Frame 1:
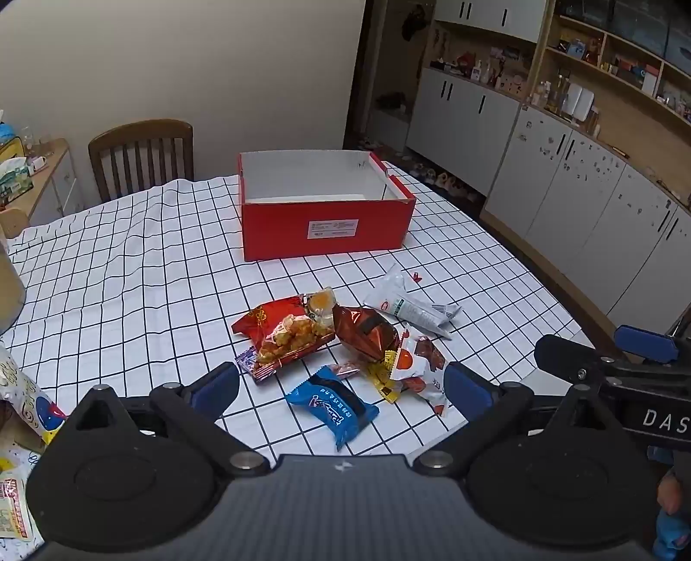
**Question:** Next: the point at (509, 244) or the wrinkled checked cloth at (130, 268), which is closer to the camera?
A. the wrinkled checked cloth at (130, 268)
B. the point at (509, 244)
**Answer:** A

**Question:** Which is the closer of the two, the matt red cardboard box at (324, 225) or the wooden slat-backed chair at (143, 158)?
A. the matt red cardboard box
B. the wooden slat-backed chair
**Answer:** A

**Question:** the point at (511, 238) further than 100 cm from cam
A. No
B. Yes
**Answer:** B

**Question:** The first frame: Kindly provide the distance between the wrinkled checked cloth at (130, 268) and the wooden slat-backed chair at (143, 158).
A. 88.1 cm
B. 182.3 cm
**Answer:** A

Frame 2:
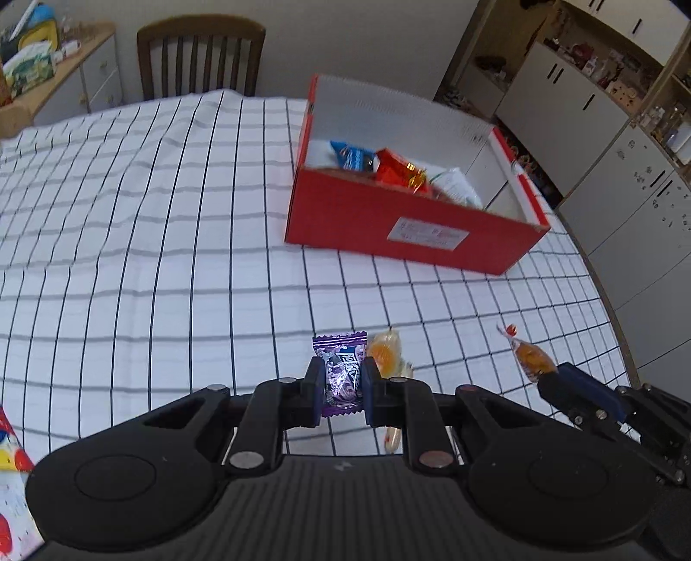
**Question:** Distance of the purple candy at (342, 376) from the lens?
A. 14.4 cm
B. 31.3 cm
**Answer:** A

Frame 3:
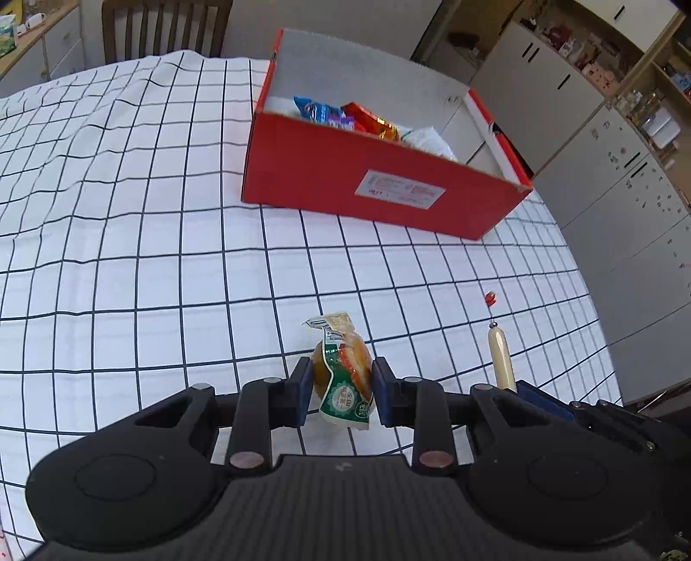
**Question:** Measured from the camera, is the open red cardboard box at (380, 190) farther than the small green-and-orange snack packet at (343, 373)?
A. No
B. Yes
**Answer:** B

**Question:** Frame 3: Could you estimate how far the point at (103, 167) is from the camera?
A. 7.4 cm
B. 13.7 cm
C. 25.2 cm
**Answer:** C

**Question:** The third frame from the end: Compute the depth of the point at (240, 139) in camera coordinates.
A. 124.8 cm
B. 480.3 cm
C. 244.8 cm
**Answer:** A

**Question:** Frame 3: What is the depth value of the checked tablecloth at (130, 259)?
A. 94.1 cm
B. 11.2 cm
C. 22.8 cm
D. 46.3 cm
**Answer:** C

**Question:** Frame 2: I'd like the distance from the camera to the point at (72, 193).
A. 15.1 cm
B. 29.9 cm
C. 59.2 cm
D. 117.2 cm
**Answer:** B

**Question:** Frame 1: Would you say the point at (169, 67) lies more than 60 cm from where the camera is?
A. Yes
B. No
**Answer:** A

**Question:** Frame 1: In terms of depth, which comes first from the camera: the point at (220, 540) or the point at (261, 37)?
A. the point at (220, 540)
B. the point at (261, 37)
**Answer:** A

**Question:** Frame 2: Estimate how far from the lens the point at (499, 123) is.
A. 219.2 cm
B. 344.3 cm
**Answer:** A

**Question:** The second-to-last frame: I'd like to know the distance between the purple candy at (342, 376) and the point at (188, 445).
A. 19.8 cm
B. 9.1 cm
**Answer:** B

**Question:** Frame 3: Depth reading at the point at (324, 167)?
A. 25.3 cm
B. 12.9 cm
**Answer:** A

